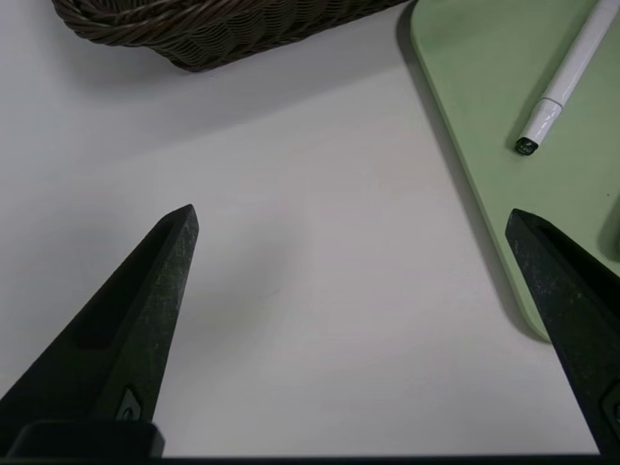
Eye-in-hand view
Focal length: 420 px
The point at [332, 305] lies at roughly 273 millimetres from the camera.
The range from the camera to the point at [37, 33] is 330 millimetres.
In the real scene, the point at [16, 253] and the point at [37, 33] are separated by 175 millimetres, point to point.
The depth of the point at [51, 91] is 319 millimetres.
The straight-line distance between the point at [332, 305] and the point at [273, 190] is 89 millimetres.
The camera is separated from the point at [16, 253] by 295 millimetres.
